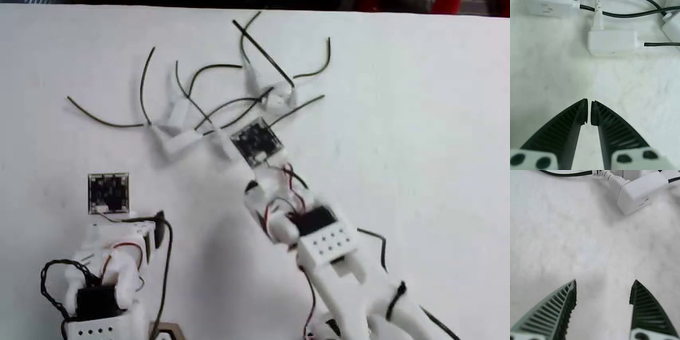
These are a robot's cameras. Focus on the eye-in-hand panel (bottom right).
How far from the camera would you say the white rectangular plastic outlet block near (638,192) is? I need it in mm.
about 164mm
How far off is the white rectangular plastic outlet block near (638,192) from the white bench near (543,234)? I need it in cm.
about 11.1cm
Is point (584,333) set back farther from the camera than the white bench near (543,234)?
no
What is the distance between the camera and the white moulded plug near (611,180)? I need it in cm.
about 18.7cm
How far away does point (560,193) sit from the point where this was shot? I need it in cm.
about 20.1cm
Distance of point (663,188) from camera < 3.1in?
no
